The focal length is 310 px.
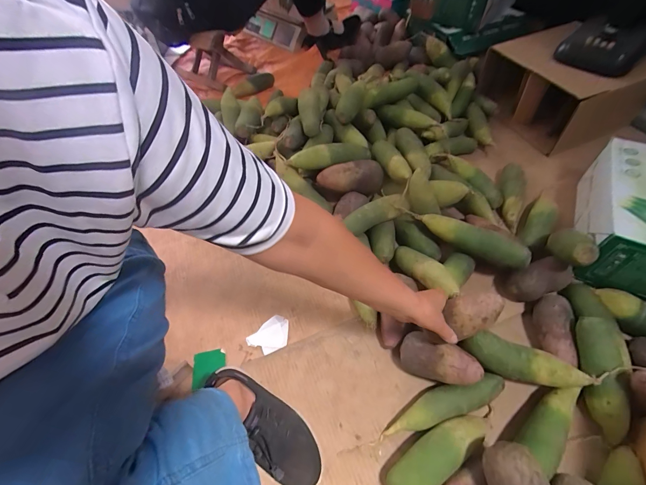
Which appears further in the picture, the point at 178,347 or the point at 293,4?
the point at 293,4

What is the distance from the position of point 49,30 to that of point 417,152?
806 mm

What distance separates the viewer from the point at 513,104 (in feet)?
3.50

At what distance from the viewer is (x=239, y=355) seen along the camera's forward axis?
0.63 m

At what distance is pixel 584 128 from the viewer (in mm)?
913

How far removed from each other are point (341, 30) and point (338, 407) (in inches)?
54.43

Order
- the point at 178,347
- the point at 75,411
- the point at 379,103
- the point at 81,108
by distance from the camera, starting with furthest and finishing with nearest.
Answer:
the point at 379,103, the point at 178,347, the point at 75,411, the point at 81,108

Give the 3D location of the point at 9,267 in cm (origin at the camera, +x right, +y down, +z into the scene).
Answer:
(-17.7, 1.4, 17.6)

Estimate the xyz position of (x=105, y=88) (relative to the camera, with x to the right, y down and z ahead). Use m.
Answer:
(-0.098, -0.069, 0.141)

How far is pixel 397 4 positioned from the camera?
4.352 ft

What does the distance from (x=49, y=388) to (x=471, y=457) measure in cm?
56.4

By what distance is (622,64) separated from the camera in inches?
35.05

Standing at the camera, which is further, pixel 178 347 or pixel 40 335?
pixel 178 347

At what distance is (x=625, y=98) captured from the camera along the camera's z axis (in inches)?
35.25

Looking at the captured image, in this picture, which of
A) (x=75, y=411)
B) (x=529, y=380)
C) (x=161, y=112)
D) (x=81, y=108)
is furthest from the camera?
(x=529, y=380)

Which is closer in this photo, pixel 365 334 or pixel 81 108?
pixel 81 108

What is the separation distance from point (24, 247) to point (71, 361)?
0.10 m

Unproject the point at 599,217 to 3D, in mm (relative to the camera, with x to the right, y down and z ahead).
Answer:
(586, -53, 660)

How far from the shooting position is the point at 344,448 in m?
0.54

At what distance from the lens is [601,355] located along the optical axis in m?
0.53

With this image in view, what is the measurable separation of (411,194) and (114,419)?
67.4 centimetres

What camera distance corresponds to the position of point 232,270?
75.4 centimetres

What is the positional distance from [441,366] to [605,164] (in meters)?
0.66
